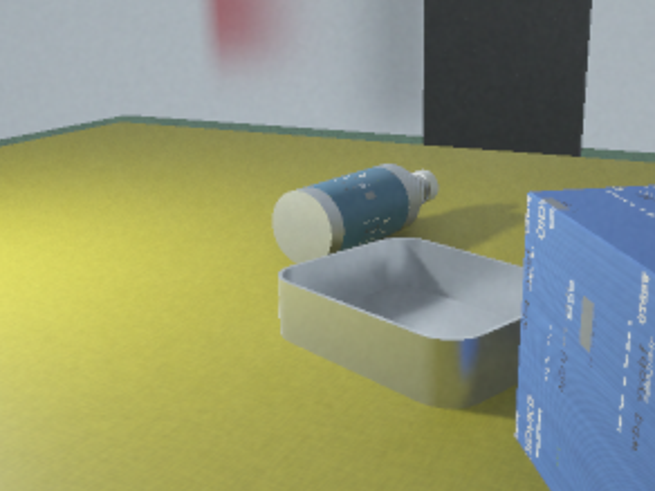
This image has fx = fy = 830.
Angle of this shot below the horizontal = 17 deg
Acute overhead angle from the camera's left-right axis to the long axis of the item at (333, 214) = 51 deg
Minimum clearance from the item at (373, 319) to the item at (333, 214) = 6 cm
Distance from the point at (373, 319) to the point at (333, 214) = 19 cm
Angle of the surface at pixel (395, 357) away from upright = 0 deg
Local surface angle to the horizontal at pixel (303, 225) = 90 deg
